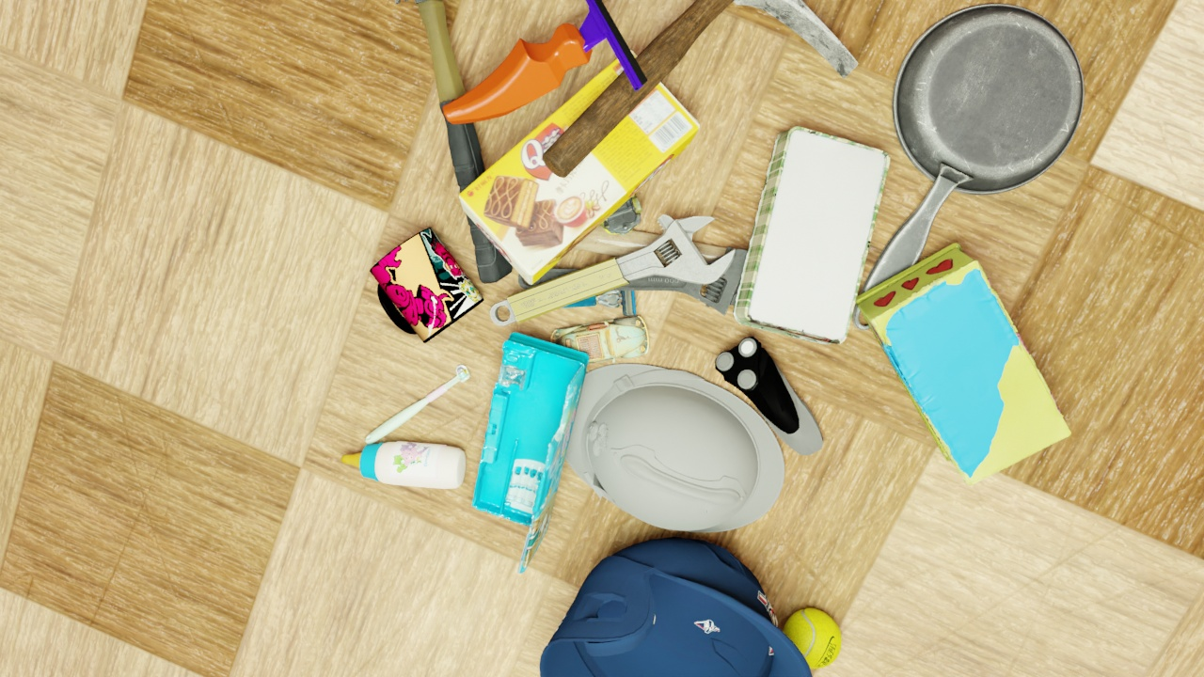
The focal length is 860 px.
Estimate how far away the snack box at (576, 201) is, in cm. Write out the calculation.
Edges: (491, 242), (664, 86)
Real size ≈ 23.6 cm
Apparent size = √((664 - 491)² + (242 - 86)²) = 233 px
Depth = focal length × real size / apparent size = 860 × 23.6 / 233 = 87.1 cm
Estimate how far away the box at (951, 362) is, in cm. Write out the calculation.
Edges: (908, 268), (1019, 462)
Real size ≈ 23.0 cm
Apparent size = √((1019 - 908)² + (462 - 268)²) = 224 px
Depth = focal length × real size / apparent size = 860 × 23.0 / 224 = 88.3 cm
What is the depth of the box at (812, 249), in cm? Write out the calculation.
Edges: (838, 136), (789, 335)
Real size ≈ 20.9 cm
Apparent size = √((838 - 789)² + (335 - 136)²) = 205 px
Depth = focal length × real size / apparent size = 860 × 20.9 / 205 = 87.7 cm
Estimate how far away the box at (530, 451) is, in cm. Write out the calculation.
Edges: (573, 349), (519, 571)
Real size ≈ 24.6 cm
Apparent size = √((573 - 519)² + (571 - 349)²) = 228 px
Depth = focal length × real size / apparent size = 860 × 24.6 / 228 = 92.8 cm
